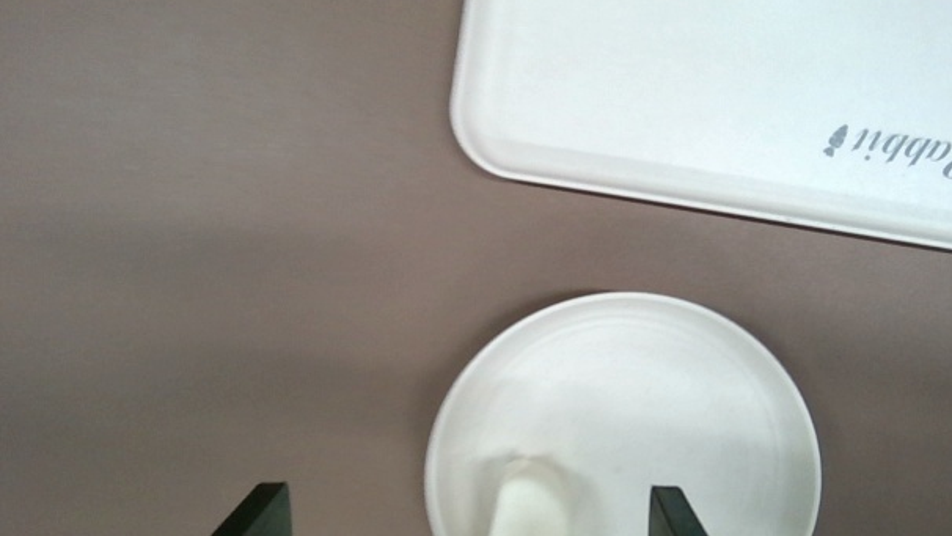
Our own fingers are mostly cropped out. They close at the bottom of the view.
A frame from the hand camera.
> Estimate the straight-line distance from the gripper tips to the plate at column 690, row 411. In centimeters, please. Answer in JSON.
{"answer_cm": 19.0}
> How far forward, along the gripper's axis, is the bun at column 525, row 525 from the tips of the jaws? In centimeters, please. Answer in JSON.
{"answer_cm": 13.8}
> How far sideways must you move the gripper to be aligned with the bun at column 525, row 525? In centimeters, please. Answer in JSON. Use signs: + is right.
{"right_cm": 1.9}
